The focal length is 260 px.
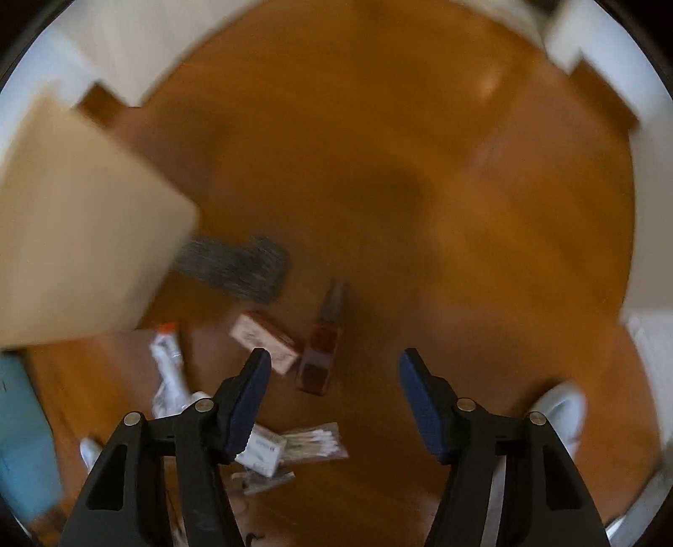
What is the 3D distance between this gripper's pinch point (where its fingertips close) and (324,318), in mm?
122

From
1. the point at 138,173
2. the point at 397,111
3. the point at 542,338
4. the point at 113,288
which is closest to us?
the point at 138,173

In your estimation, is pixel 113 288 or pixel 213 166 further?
pixel 213 166

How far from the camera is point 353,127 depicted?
26.5 centimetres

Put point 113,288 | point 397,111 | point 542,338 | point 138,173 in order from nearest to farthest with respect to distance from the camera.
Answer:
point 138,173 < point 113,288 < point 542,338 < point 397,111

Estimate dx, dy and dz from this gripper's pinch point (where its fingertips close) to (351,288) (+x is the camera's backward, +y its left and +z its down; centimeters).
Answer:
(-12.4, -1.5, -3.8)

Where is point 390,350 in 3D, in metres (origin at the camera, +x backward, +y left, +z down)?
(-0.247, -0.055, 0.060)

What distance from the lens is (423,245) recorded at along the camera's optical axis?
251 mm

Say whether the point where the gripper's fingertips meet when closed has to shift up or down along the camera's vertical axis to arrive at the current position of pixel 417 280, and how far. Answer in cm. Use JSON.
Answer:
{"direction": "up", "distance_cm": 4.6}

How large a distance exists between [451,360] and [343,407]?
4.72 inches

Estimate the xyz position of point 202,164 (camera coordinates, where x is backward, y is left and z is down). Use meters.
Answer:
(-0.279, 0.171, -0.163)

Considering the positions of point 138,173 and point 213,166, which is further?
point 213,166

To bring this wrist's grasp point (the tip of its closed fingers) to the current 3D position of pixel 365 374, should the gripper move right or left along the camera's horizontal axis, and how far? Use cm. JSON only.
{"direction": "right", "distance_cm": 3.0}

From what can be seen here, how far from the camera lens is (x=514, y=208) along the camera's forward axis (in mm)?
244

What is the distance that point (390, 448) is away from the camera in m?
0.24

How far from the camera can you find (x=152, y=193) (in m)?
0.19

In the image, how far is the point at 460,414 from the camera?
0.219ft

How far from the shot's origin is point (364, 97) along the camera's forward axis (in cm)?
26.8

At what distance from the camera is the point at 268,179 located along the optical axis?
26.8 centimetres

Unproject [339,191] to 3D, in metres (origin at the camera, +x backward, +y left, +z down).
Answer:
(-0.261, -0.006, -0.104)

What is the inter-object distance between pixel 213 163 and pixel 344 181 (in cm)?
17.2

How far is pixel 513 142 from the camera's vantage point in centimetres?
24.9

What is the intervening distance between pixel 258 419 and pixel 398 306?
7.58 inches

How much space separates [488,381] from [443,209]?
0.19m

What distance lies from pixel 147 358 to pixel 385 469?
32.4cm

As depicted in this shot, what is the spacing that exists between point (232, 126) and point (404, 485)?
50.2cm
